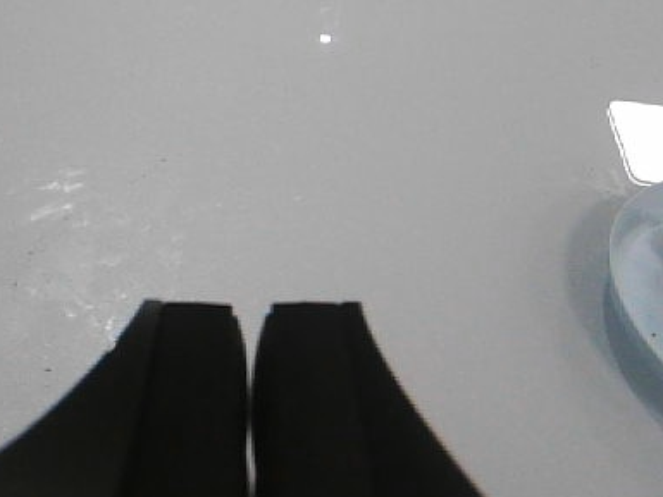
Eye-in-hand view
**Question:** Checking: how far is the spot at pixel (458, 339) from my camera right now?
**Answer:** Roughly 45.4 cm from the viewpoint.

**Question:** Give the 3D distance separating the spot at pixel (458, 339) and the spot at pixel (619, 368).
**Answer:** I get 8.4 cm.

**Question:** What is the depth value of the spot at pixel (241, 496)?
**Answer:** The spot at pixel (241, 496) sits about 8.0 cm away.

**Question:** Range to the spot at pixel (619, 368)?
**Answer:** It's roughly 46.3 cm from the lens.

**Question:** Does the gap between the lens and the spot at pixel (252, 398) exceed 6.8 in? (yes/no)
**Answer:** no

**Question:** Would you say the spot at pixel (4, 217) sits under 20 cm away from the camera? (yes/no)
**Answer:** no

